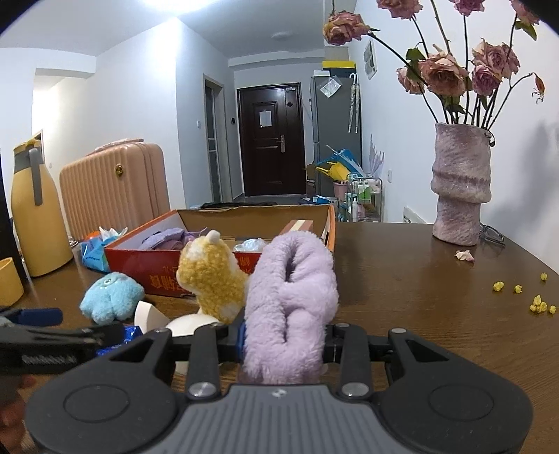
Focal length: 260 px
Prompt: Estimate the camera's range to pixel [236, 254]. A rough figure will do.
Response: 1 foot

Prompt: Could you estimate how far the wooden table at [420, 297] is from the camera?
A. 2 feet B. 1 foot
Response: B

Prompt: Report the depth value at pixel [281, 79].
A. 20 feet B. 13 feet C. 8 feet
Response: B

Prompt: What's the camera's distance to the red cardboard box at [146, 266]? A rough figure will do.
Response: 1 foot

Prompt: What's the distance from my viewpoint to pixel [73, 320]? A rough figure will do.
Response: 1 foot

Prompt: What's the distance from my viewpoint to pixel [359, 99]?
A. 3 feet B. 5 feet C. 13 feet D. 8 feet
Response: D

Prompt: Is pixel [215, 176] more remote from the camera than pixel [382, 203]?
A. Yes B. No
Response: A

